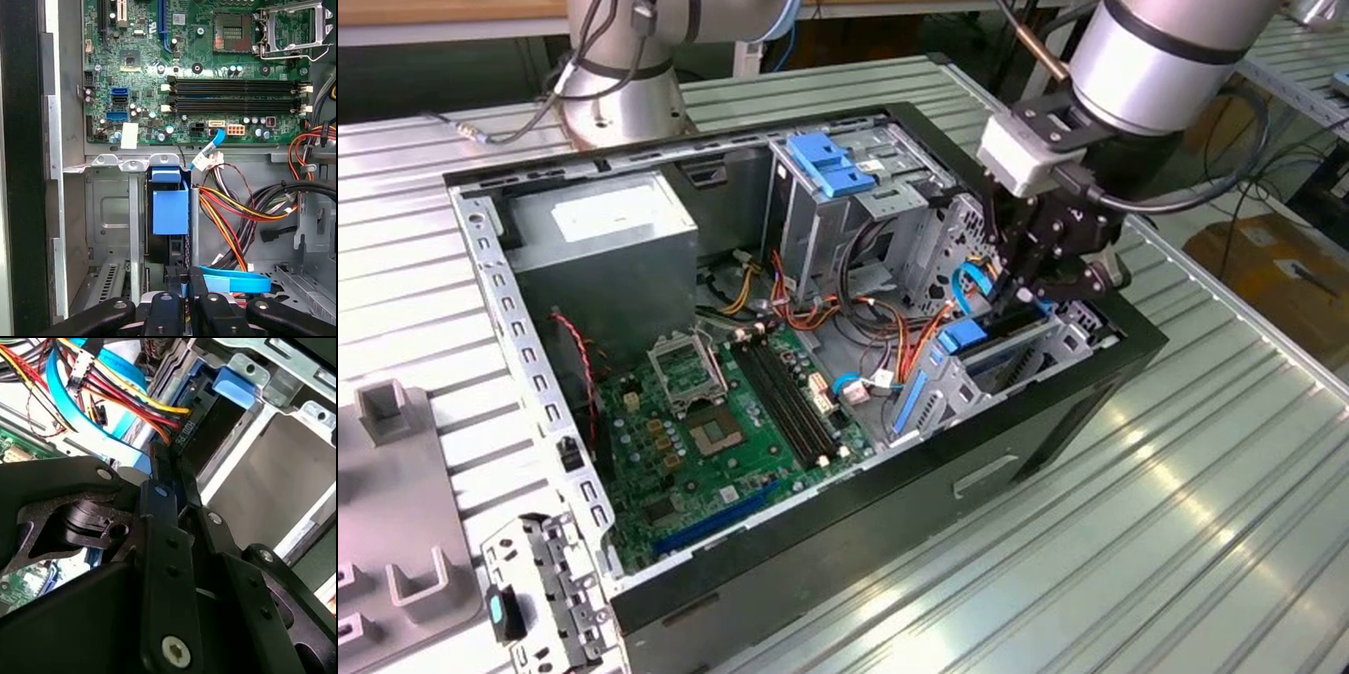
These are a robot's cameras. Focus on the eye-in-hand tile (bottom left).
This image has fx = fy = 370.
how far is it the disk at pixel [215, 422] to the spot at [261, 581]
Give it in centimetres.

8.1

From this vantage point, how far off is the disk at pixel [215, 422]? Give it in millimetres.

159

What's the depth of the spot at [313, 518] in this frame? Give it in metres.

0.167

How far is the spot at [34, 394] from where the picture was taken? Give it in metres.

0.223

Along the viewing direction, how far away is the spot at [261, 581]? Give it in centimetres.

10.0

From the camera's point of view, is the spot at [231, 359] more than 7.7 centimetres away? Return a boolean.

True

